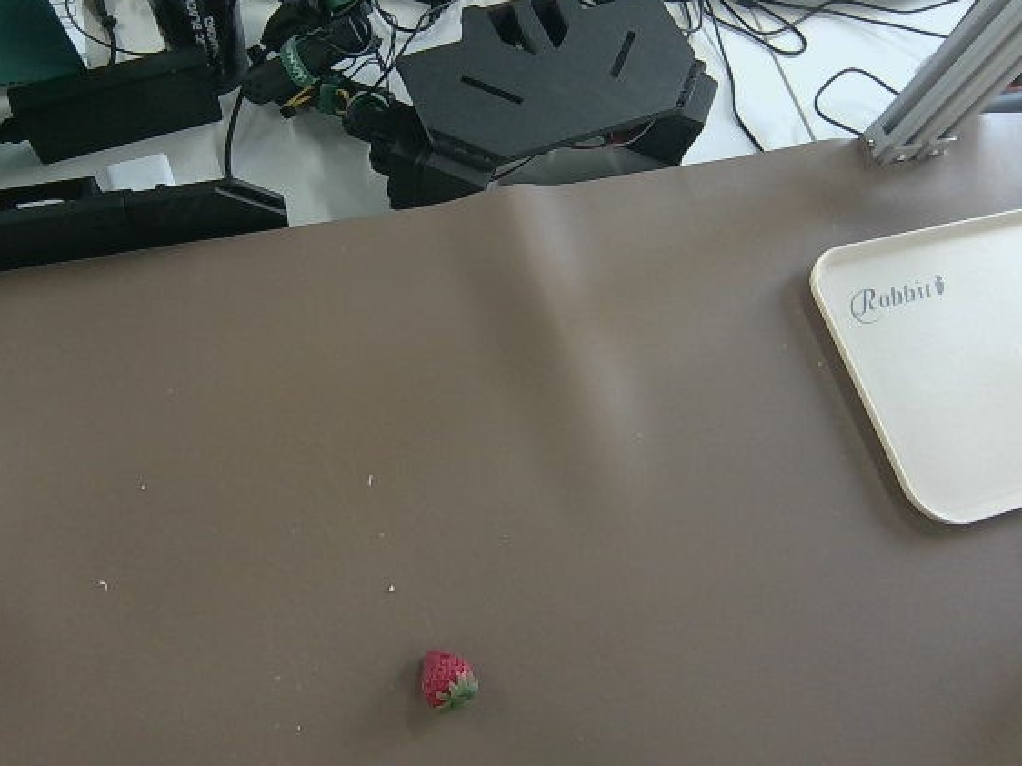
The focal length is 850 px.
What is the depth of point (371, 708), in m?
0.512
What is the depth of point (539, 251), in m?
0.646
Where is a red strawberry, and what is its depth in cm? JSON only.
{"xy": [448, 679], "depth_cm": 49.5}
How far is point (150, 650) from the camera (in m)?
0.514
